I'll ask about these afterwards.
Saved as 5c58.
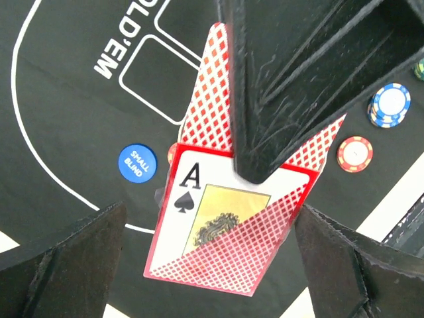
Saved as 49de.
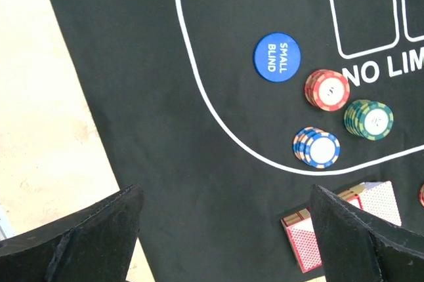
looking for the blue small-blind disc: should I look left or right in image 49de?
right
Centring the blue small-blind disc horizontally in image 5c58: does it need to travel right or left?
right
